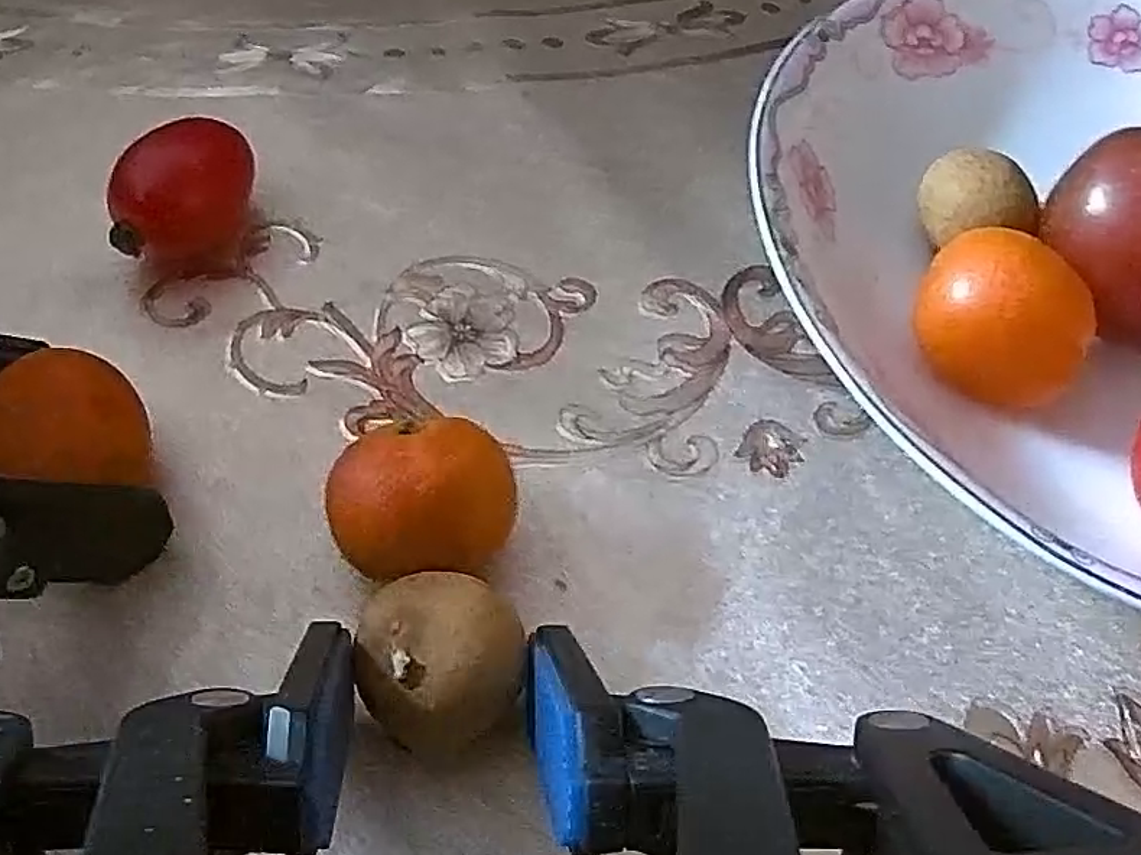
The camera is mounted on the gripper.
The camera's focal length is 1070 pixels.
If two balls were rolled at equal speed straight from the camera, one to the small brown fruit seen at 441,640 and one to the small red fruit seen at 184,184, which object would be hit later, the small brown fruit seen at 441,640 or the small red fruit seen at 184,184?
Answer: The small red fruit.
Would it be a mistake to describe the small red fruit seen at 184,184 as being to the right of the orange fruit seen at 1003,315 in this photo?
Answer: Yes.
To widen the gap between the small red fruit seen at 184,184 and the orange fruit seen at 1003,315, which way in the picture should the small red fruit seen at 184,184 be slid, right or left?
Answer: Left.
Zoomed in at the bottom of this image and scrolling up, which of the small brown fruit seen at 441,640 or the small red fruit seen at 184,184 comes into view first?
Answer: The small brown fruit.
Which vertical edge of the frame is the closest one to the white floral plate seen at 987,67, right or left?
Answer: Right.
